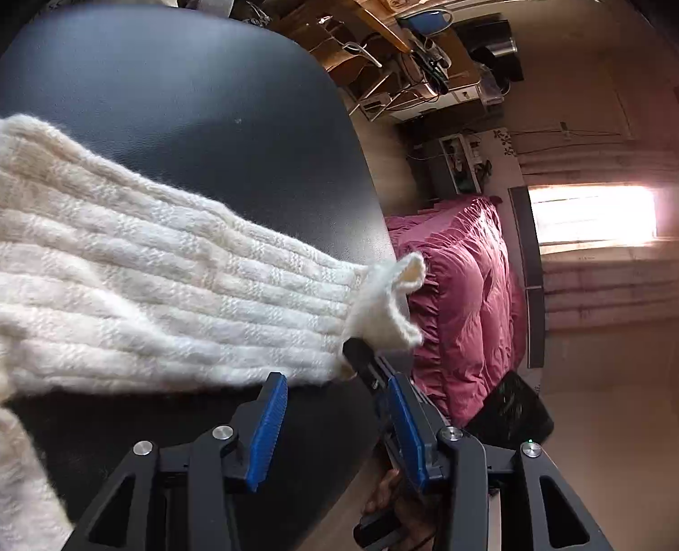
Compute the depth of the black padded table at pixel 202,124 in camera coordinates.
1: 0.32 m
2: 0.58 m
3: 0.18 m
4: 1.05 m
3

Depth of pixel 521,319 from the viewer?
1: 2.03 m
2: 1.00 m
1

Between the black padded table at pixel 202,124 and pixel 214,408, how far is it?
1: 0.43 m
2: 0.88 m
3: 0.21 m
3

What distance is pixel 474,197 from the camera at?
1: 1.31 m
2: 1.93 m
2

Please report the distance between the lens and pixel 256,237.
1: 0.41 m
2: 0.09 m
3: 0.04 m
4: 0.19 m
4

Judge whether pixel 514,203 lies more than 1 m away from the camera.
1: Yes
2: No
1

Depth ordering question: pixel 214,408 in front of pixel 519,270 relative to the camera?
1: Yes
2: No
1

